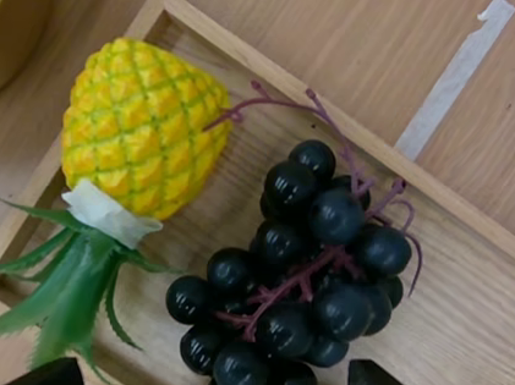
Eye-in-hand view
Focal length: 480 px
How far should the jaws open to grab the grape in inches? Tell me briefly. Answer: Probably around 0.8 in.
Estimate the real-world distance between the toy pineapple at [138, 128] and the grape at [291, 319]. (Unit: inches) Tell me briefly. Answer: 3.4 in or so.
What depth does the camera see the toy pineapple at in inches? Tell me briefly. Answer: Approximately 6.3 in.
